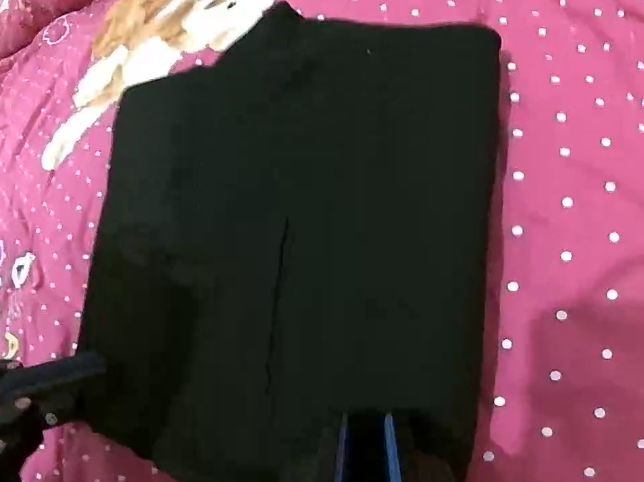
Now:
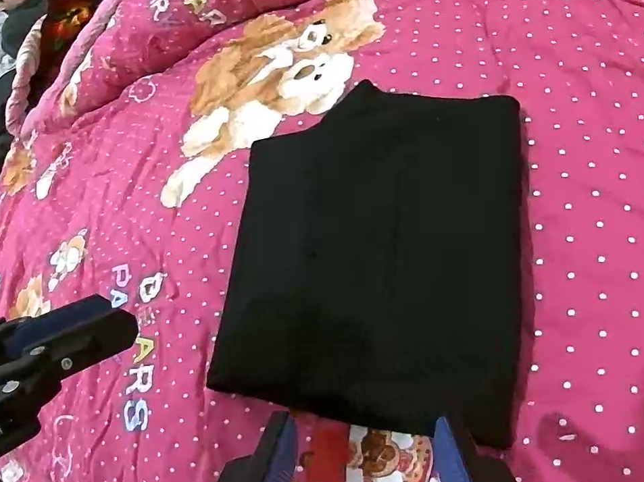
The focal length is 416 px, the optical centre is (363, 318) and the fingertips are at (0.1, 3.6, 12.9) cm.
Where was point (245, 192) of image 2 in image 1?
[110, 152]
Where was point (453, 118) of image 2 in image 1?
[397, 49]
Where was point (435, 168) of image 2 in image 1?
[361, 121]
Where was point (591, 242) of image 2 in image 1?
[598, 263]
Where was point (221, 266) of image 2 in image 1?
[85, 252]
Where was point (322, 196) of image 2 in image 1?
[197, 158]
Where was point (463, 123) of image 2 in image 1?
[413, 55]
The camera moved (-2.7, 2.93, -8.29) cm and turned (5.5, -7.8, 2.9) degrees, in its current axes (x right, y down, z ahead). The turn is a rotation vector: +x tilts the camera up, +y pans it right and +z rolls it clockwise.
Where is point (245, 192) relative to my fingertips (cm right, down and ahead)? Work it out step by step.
In image 1: (110, 152)
Lens distortion: too large to triangulate
Depth by eye ≈ 32.4 cm
Right of the camera ≈ -9.7 cm
Down from the camera ≈ -10.4 cm
From the fingertips = (right, down, depth) - fingertips = (-9.7, -10.4, 32.4) - (0.1, 3.6, 12.9) = (-9.8, -14.0, 19.5) cm
Is that point where the fingertips would close? no
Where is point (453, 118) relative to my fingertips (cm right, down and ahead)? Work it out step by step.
In image 1: (397, 49)
Lens distortion: too large to triangulate
Depth by eye ≈ 23.9 cm
Right of the camera ≈ 5.7 cm
Down from the camera ≈ -12.7 cm
From the fingertips = (right, down, depth) - fingertips = (5.7, -12.7, 23.9) - (0.1, 3.6, 12.9) = (5.6, -16.3, 11.0) cm
Is that point where the fingertips would close? no
